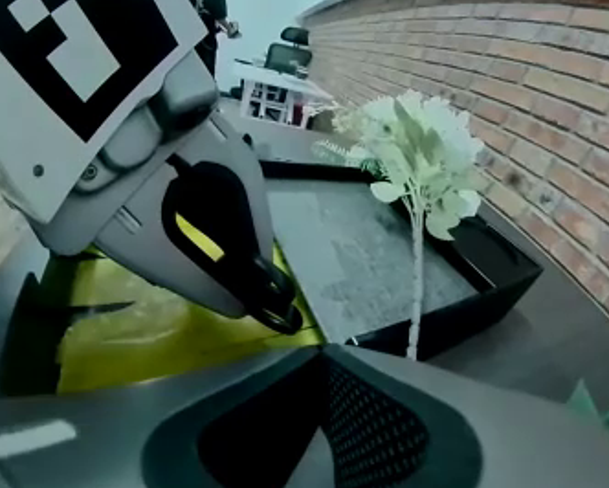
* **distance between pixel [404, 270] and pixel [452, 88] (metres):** 0.83
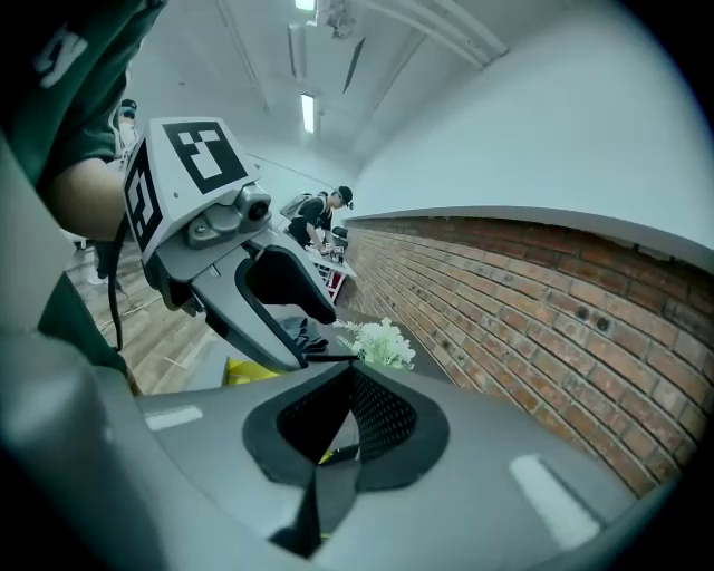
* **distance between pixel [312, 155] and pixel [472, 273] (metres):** 4.49
